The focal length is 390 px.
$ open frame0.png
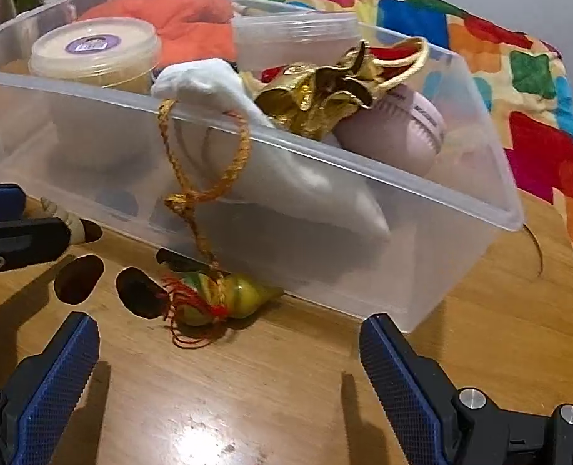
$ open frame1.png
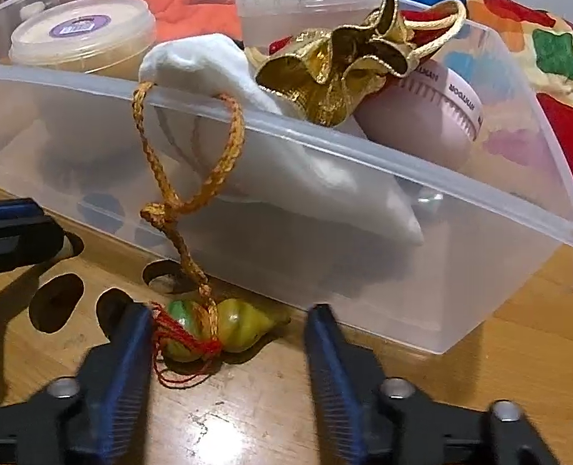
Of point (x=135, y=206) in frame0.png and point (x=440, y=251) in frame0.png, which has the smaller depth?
point (x=440, y=251) in frame0.png
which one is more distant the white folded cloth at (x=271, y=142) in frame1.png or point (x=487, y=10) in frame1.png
point (x=487, y=10) in frame1.png
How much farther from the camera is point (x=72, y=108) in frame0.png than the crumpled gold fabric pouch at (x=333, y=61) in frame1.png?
0.9 in
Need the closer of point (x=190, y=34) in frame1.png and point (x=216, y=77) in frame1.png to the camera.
point (x=216, y=77) in frame1.png
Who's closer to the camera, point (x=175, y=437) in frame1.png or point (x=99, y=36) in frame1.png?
point (x=175, y=437) in frame1.png
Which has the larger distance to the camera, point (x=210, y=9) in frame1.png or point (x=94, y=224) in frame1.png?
point (x=210, y=9) in frame1.png
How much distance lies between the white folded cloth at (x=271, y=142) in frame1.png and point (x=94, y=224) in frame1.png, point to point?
3.9 in
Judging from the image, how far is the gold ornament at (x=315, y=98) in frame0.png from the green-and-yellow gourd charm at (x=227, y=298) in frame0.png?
3.0 in
